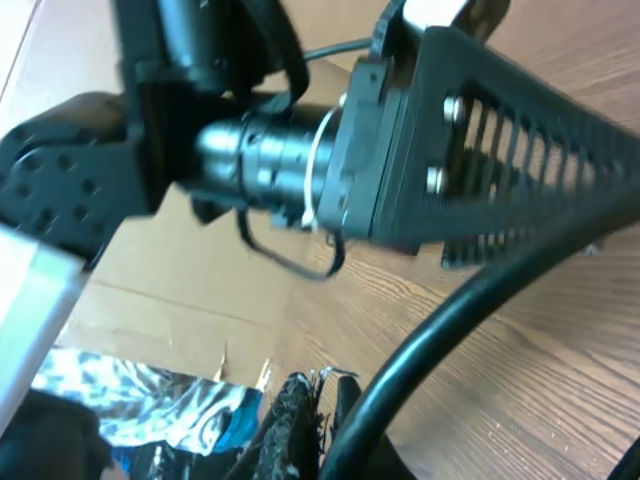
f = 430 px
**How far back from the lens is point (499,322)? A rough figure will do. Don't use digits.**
Three hundred seventy-nine millimetres.

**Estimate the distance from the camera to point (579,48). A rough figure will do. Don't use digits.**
Three hundred eighty-two millimetres.

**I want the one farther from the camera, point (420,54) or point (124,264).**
Point (124,264).

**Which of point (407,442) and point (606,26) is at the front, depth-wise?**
Point (606,26).

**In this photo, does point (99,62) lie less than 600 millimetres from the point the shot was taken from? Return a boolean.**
False

